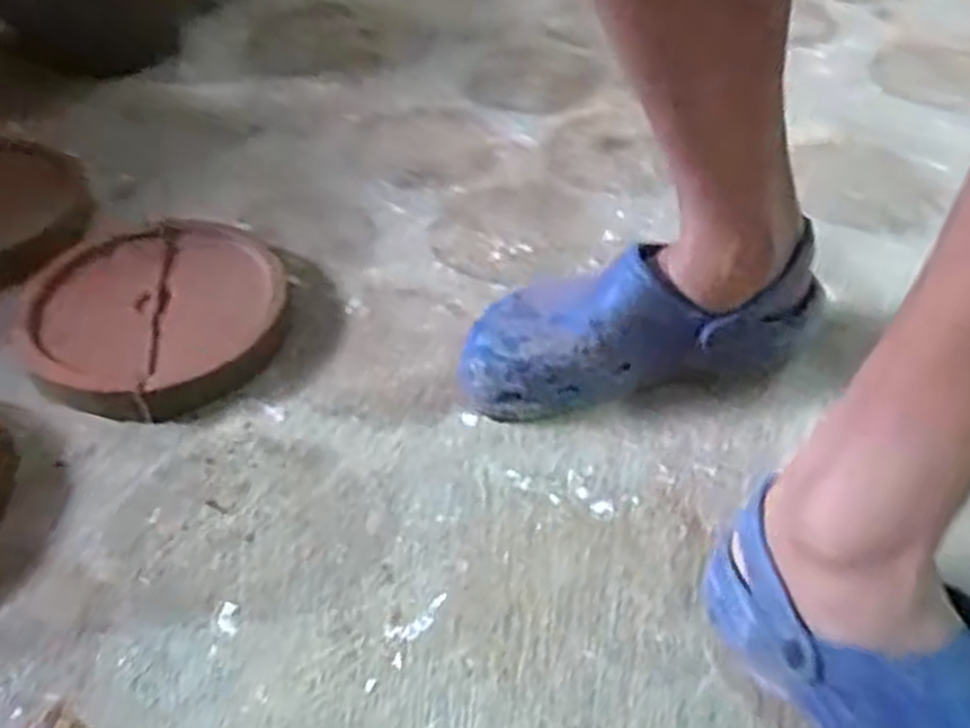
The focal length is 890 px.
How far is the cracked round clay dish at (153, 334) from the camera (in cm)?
67.3
